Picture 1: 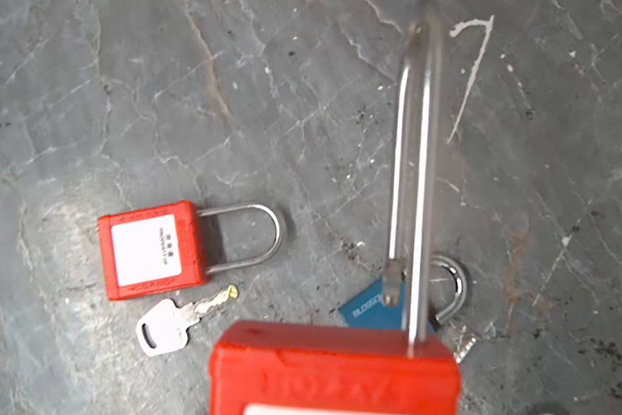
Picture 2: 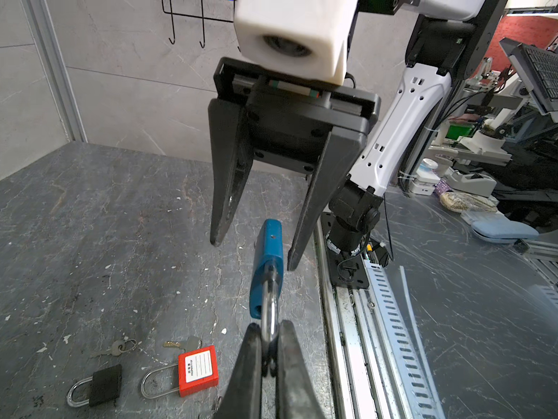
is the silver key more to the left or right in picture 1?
Left.
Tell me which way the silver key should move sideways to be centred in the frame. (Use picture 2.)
Right.
